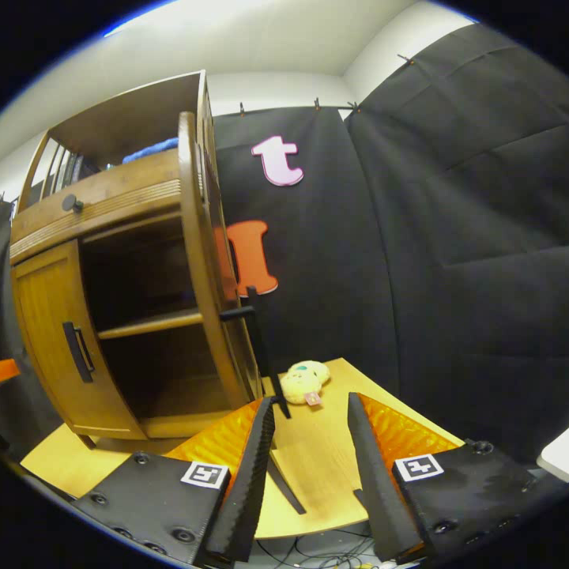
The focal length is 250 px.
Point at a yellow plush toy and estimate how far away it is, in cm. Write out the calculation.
Pixel: (303, 381)
Endpoints: (278, 379), (326, 385)
Size in the image = √((326 − 278)² + (385 − 379)²) = 48 px
Actual size ≈ 14.7 cm
Depth = focal length × actual size ÷ size in the image = 250 × 14.7 ÷ 48 = 76.6 cm
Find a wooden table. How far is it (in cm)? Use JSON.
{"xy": [315, 466], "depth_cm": 39.7}
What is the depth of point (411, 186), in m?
0.840
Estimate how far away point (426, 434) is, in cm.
8.4
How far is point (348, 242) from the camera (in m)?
1.038
